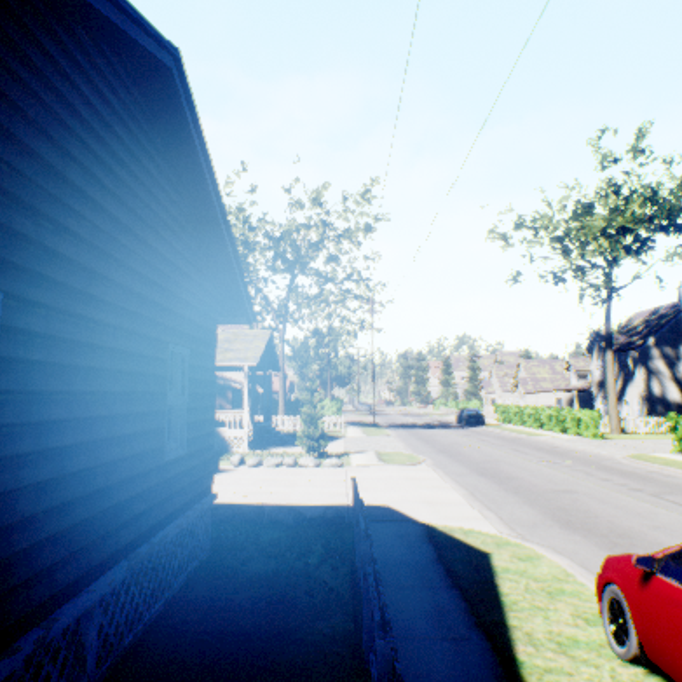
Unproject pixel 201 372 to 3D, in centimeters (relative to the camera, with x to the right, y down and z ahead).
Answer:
(-245, 51, 957)

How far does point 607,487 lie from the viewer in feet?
62.0

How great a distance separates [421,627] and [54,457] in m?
4.92

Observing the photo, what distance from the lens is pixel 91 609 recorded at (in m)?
5.38

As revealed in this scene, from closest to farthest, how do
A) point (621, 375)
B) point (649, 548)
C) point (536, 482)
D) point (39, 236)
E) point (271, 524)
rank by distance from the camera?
point (39, 236)
point (649, 548)
point (271, 524)
point (536, 482)
point (621, 375)

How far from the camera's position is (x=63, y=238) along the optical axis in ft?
15.1

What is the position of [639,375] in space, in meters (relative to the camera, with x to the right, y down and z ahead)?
(25.70, 2.70, 52.03)

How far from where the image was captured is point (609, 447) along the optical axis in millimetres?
32340

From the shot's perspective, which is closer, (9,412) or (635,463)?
(9,412)

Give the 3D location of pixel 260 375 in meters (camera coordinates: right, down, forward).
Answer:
(-9.86, 3.90, 66.67)

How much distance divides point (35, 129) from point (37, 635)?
3.88 meters

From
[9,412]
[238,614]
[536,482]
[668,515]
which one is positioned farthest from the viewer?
[536,482]

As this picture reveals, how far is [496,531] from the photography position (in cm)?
1264

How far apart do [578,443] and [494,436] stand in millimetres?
6588

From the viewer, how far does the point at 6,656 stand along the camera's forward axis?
153 inches

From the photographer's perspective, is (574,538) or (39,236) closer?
(39,236)

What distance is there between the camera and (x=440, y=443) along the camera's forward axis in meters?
34.3

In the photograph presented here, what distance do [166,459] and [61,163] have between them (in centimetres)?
441

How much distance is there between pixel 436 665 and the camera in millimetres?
6288

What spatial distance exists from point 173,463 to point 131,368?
2210 mm

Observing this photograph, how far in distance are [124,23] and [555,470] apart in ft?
73.1

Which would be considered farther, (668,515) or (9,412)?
(668,515)

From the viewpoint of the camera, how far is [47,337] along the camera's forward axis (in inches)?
173
